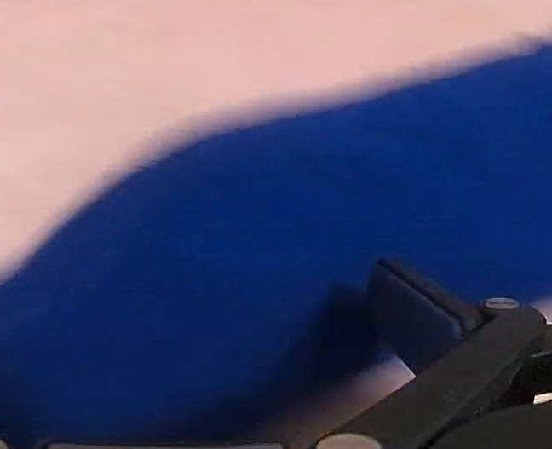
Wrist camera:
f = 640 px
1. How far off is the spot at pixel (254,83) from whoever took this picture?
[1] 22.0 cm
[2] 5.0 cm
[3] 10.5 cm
1
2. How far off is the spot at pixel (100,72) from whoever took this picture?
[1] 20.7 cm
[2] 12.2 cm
1
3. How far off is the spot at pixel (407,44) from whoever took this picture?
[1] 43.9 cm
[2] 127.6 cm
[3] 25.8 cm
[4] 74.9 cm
3
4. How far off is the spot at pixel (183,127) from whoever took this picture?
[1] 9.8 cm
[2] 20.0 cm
2
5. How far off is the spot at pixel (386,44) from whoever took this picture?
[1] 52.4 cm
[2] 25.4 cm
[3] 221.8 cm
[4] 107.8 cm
2
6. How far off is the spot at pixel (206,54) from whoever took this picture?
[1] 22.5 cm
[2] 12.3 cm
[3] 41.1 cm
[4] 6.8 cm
1
